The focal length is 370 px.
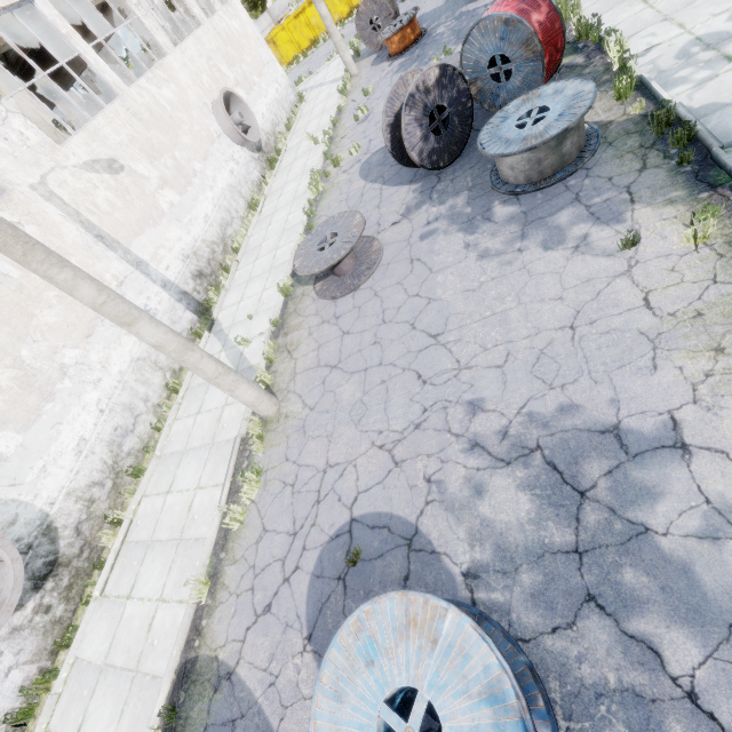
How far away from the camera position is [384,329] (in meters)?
7.29

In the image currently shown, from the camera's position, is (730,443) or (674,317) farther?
(674,317)

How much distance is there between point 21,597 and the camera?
7.02m

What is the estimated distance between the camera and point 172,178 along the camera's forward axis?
12.7 meters

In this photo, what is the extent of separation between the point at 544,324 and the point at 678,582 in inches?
132

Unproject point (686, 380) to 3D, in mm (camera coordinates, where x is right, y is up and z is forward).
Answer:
(3619, -161, 4129)

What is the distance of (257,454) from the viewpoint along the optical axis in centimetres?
730

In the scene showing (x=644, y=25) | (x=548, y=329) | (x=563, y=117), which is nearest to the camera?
(x=548, y=329)

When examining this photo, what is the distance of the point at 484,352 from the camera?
18.9 ft

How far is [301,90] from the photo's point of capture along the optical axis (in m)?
24.5

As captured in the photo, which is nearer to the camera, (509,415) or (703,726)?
(703,726)

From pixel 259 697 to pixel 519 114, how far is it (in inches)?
416

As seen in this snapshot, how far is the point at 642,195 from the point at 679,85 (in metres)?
2.82

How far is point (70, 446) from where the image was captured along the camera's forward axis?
8.29m

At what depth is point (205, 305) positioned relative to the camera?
12.6 metres

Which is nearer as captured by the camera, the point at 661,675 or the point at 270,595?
the point at 661,675

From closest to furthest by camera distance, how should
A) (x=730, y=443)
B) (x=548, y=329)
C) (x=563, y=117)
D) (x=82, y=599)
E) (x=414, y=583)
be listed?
1. (x=730, y=443)
2. (x=414, y=583)
3. (x=548, y=329)
4. (x=563, y=117)
5. (x=82, y=599)

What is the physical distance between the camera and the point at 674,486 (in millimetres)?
3699

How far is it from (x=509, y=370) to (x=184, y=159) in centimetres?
1413

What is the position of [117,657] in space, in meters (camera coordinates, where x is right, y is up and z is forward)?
(-4.36, -5.10, 6.42)

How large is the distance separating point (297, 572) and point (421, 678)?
106 inches

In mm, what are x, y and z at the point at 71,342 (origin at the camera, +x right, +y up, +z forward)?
(-7098, 565, 8820)

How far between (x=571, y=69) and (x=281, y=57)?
111ft
